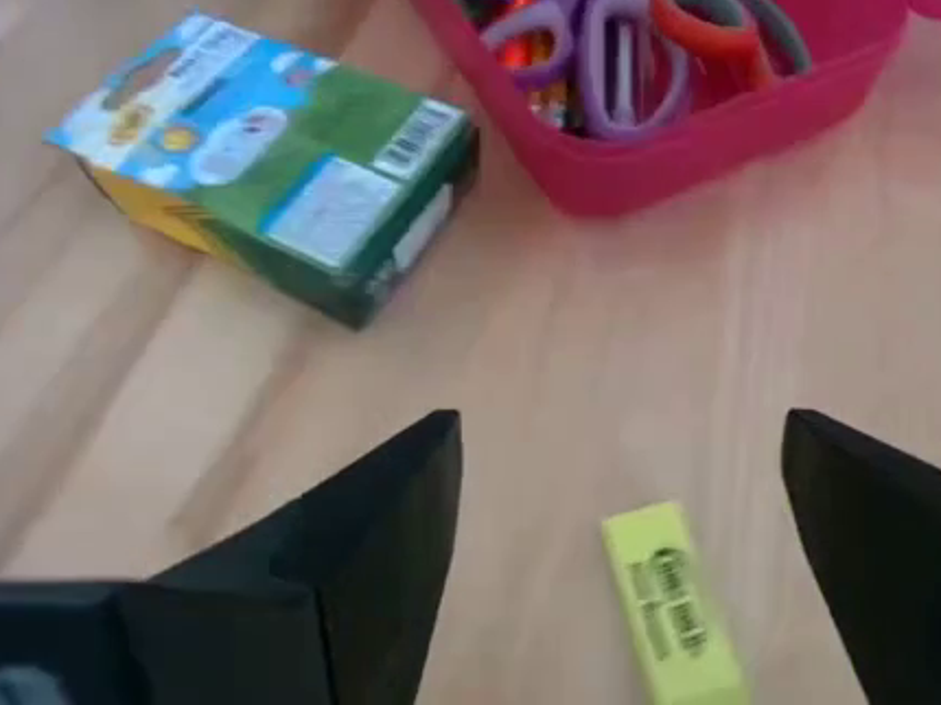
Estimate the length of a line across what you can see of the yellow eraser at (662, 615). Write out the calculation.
Real size ≈ 2.0 cm
Edges: (628, 627), (709, 600)
Size in pixels = sqrt((709 - 628)^2 + (627 - 600)^2) = 85 px
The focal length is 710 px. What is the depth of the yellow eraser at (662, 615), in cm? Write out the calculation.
Distance = focal length * real size / size in pixels = 710 * 2.0 / 85 = 16.7 cm
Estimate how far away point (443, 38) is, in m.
0.268
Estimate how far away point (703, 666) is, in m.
0.159
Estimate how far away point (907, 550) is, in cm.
7.5
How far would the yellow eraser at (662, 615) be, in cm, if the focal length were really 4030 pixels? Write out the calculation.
Distance = focal length * real size / size in pixels = 4030 * 2.0 / 85 = 94.8 cm
